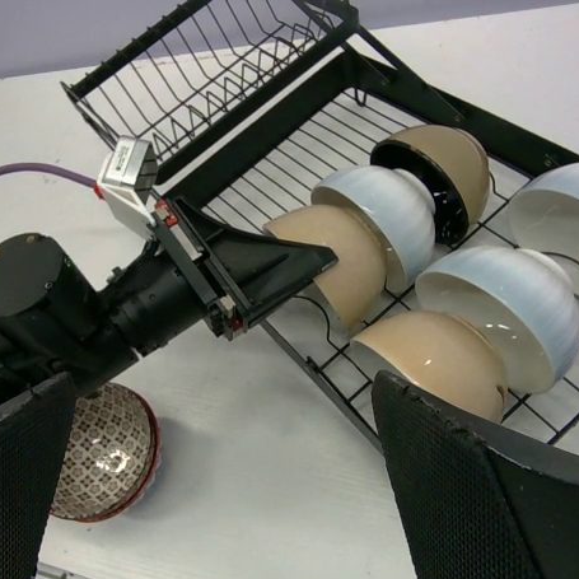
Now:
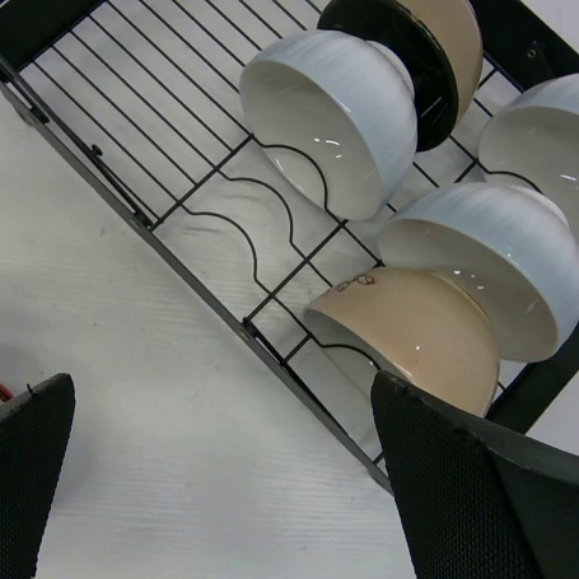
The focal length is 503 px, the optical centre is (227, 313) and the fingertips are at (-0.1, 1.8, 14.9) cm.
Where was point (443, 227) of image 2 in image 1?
[449, 277]
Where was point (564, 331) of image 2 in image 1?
[555, 360]
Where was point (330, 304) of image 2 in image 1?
[361, 334]
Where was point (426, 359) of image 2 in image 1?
[433, 371]
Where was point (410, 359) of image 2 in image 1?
[419, 370]
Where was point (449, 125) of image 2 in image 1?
[466, 221]
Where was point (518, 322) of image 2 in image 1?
[519, 353]
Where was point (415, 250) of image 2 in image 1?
[439, 299]
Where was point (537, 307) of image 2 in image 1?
[528, 338]
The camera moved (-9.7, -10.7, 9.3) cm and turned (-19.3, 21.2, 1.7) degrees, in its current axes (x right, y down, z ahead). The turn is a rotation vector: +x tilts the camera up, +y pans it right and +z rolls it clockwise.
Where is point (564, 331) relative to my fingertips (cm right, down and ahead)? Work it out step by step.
Same point in image 1: (555, 360)
Lens distortion: small
Corrected for the turn = (555, 360) rotated by (19.3, -21.2, -1.7) degrees = (336, 186)
Disparity in x = 336 - 564 = -228 px
Pixels from centre = 336 - 227 = 109 px
Depth = (focal length * move right - pixels from centre * move ahead) / disparity = (503 * (-9.7) - 109 * 9.3) / (-228) = (-4879.1 - 1013.7) / (-228) = -5892.8 / (-228) = 25.8 cm
Right of the camera ~ 17.5 cm
Down from the camera ~ 0.9 cm
Offset = (right, down, depth) - fingertips = (17.5, 0.9, 25.8) - (-0.1, 1.8, 14.9) = (17.6, -0.9, 10.9) cm
Would closing now pinch that exact spot? no
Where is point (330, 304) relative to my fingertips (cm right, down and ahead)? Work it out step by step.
Same point in image 1: (361, 334)
Lens distortion: small
Corrected for the turn = (361, 334) rotated by (19.3, -21.2, -1.7) degrees = (169, 159)
Disparity in x = 169 - 330 = -161 px
Pixels from centre = 169 - 227 = -58 px
Depth = (focal length * move right - pixels from centre * move ahead) / disparity = (503 * (-9.7) - (-58) * 9.3) / (-161) = (-4879.1 - (-539.4)) / (-161) = -4339.7 / (-161) = 27.0 cm
Right of the camera = (x - centre x) * depth / focal length = (330 - 227) * 27.0 / 503 = 5.5 cm
Down from the camera = (y - centre y) * depth / focal length = (304 - 313) * 27.0 / 503 = -0.5 cm
Offset = (right, down, depth) - fingertips = (5.5, -0.5, 27.0) - (-0.1, 1.8, 14.9) = (5.6, -2.3, 12.1) cm
Would closing now pinch that exact spot? no
